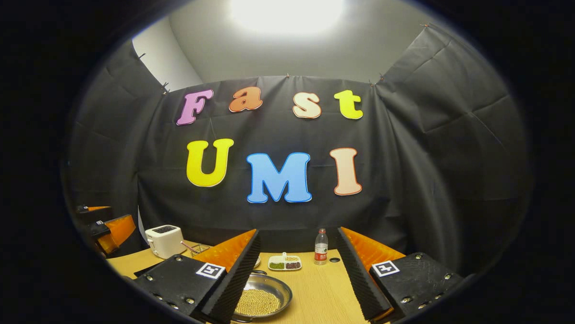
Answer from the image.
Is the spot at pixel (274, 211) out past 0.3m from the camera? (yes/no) Yes.
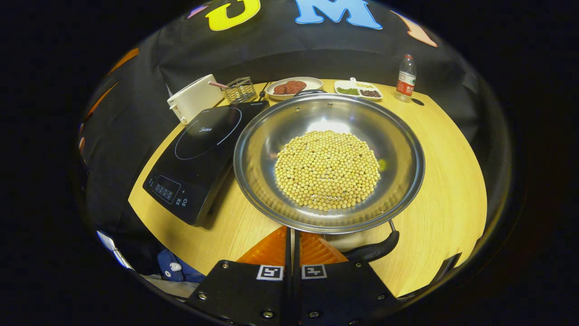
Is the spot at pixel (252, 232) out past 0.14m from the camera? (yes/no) Yes.
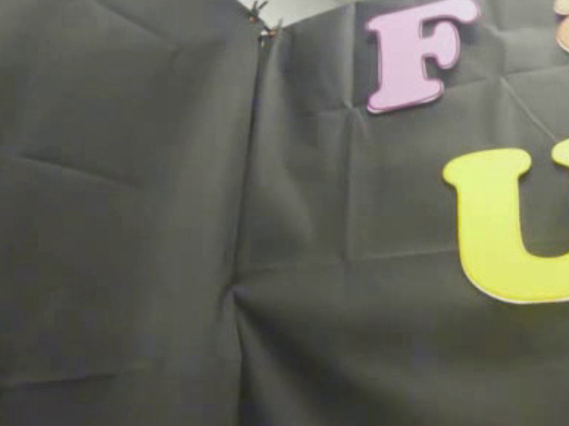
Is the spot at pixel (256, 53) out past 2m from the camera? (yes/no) No.
